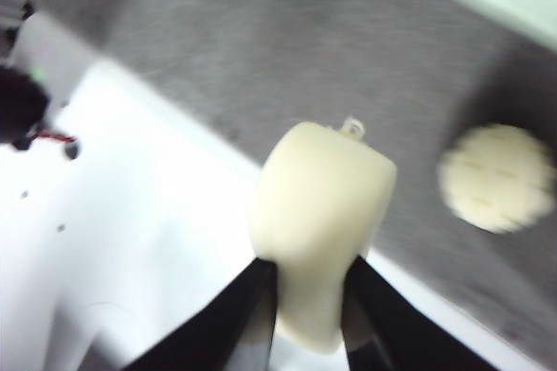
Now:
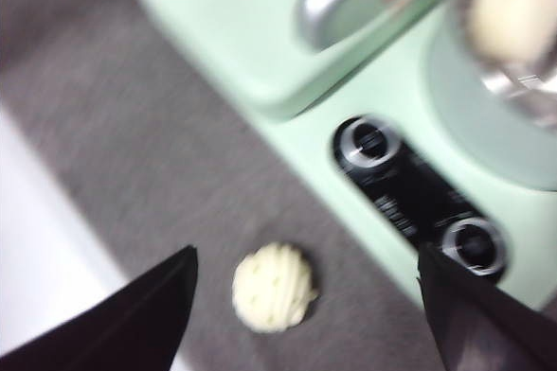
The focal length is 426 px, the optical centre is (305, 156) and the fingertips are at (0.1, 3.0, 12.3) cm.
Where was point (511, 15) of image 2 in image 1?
out of view
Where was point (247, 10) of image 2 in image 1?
out of view
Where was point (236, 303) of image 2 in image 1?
[454, 204]
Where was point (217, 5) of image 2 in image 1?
out of view
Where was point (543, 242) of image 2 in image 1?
out of view
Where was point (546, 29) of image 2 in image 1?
out of view
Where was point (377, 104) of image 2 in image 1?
out of view
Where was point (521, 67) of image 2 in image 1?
out of view
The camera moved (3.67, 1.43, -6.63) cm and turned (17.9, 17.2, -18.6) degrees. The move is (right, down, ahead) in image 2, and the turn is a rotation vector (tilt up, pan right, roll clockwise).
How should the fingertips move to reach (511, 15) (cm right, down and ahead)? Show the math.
Same point in image 1: out of view, so can't triangulate
Depth ≈ 23.7 cm
Right of the camera ≈ 11.3 cm
Down from the camera ≈ -7.8 cm
Offset = (right, down, depth) - fingertips = (11.3, -7.8, 23.7) - (0.1, 3.0, 12.3) = (11.2, -10.8, 11.4) cm
Between the fingers? no
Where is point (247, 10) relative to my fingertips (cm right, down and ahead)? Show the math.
Same point in image 1: out of view, so can't triangulate
Depth ≈ 27.8 cm
Right of the camera = (x - centre x) * depth / focal length = (247 - 305) * 27.8 / 426 = -3.8 cm
Down from the camera = (y - centre y) * depth / focal length = (10 - 156) * 27.8 / 426 = -9.5 cm
Offset = (right, down, depth) - fingertips = (-3.8, -9.5, 27.8) - (0.1, 3.0, 12.3) = (-3.9, -12.5, 15.5) cm
Between the fingers? no
